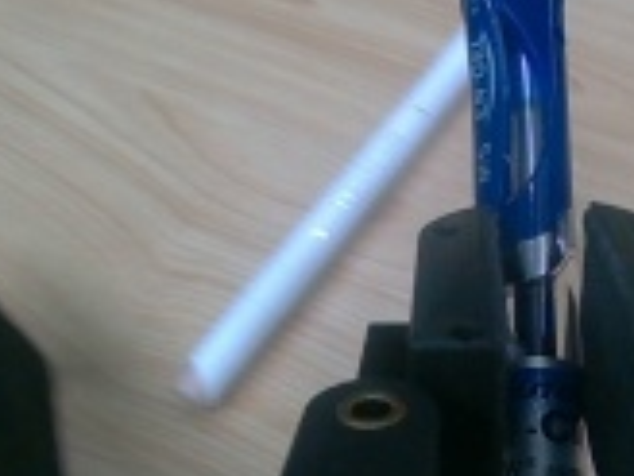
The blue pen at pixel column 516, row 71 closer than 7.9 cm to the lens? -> No.
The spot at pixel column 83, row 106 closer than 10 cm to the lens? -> No.
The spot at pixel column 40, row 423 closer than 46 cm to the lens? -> Yes.
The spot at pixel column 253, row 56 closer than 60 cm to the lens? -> Yes.
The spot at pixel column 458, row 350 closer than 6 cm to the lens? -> No.
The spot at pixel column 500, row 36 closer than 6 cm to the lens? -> No.
